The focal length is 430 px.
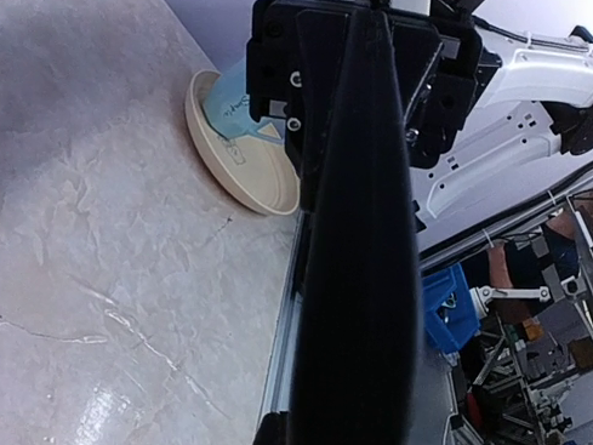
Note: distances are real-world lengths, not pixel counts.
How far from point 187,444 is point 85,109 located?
26.2 cm

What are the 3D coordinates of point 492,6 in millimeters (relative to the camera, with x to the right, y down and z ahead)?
(301, -332, 554)

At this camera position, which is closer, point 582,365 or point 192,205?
point 192,205

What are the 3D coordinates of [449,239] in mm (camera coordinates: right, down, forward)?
(296, 34, 796)

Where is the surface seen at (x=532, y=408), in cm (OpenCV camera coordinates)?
(186.6, 148.5, 282.7)

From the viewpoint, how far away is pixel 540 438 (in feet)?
8.688

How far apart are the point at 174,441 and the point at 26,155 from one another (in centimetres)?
20.6

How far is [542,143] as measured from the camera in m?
0.427

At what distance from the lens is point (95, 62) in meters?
0.347

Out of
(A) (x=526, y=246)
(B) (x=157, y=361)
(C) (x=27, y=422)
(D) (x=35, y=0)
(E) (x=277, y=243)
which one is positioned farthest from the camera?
(A) (x=526, y=246)

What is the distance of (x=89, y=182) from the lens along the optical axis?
0.926ft

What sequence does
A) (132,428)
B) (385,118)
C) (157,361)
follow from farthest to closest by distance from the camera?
(157,361)
(132,428)
(385,118)

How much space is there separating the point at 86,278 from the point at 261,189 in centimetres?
29.5

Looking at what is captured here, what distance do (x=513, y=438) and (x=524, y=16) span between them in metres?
3.363

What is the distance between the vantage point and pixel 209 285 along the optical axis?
1.155ft

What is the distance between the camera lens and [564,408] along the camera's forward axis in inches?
114.64

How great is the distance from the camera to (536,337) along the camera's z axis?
11.524 ft

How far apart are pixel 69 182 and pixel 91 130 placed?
0.062 metres

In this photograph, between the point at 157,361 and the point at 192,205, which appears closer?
the point at 157,361

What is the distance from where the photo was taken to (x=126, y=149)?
1.106 feet

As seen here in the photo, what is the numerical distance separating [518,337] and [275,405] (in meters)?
4.029

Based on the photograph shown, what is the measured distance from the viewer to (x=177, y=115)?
17.09 inches
